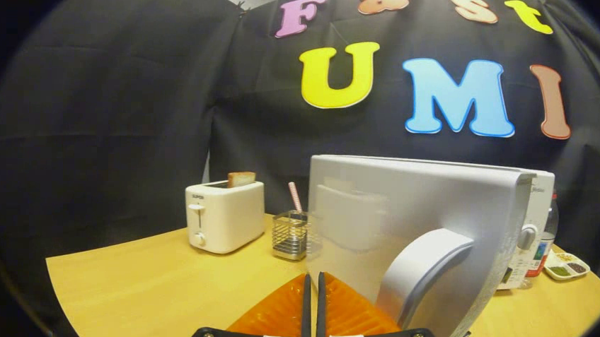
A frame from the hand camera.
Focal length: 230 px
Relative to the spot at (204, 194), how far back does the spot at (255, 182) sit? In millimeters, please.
About 160 mm

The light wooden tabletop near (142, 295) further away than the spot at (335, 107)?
No

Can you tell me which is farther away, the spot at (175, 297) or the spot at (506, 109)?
The spot at (506, 109)

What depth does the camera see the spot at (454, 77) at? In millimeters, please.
About 531 mm

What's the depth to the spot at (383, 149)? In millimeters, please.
About 654 mm

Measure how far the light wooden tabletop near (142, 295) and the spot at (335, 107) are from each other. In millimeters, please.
About 754 mm

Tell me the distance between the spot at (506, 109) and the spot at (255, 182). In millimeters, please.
About 762 mm

